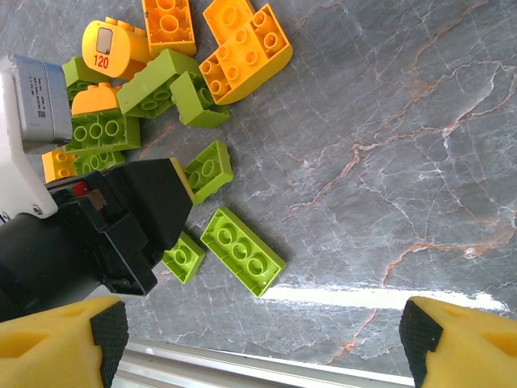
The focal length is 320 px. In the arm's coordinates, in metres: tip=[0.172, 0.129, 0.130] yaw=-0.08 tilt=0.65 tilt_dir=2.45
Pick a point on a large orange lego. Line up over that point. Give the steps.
Large orange lego: at (257, 52)
Spot straight below the gripper: (364, 232)
Gap right in the picture: about -0.064 m
Gap up in the picture: about 0.111 m
Picture right, in the arm's axes = (cos(yaw), sin(yaw)) = (cos(-0.08), sin(-0.08)) = (0.997, -0.080)
Picture up, in the arm's axes = (-sin(yaw), cos(yaw)) = (0.080, 0.997)
Move = gap right * picture right + gap up * picture up = -0.064 * (0.997, -0.080) + 0.111 * (0.080, 0.997) = (-0.055, 0.116) m
New position = tip + move = (0.172, 0.129) + (-0.055, 0.116) = (0.117, 0.245) m
Distance to move = sqrt((-0.055)^2 + 0.116^2) = 0.128 m
Lined up before the move (within 0.02 m)? 0.128 >= 0.02, so no
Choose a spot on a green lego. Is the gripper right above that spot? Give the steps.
Green lego: at (237, 246)
Spot straight below the gripper: (364, 232)
Gap right in the picture: about -0.090 m
Gap up in the picture: about -0.020 m
Picture right, in the arm's axes = (cos(yaw), sin(yaw)) = (cos(-0.08), sin(-0.08)) = (0.997, -0.080)
Picture up, in the arm's axes = (-sin(yaw), cos(yaw)) = (0.080, 0.997)
Move = gap right * picture right + gap up * picture up = -0.090 * (0.997, -0.080) + (-0.020) * (0.080, 0.997) = (-0.091, -0.013) m
New position = tip + move = (0.172, 0.129) + (-0.091, -0.013) = (0.081, 0.116) m
Distance to move = sqrt((-0.091)^2 + (-0.013)^2) = 0.092 m
Lined up (within 0.02 m)? 0.092 >= 0.02, so no
